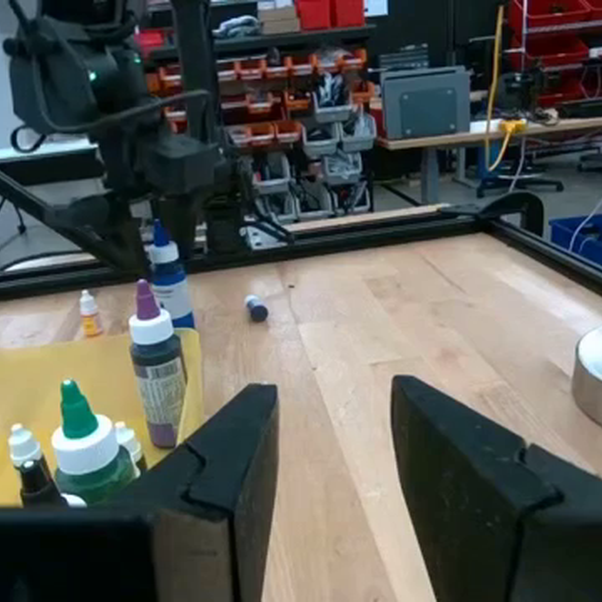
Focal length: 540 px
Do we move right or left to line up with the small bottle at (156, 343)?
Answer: left
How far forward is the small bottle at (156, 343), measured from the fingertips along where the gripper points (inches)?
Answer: 8.8
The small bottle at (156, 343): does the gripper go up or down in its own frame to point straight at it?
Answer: down
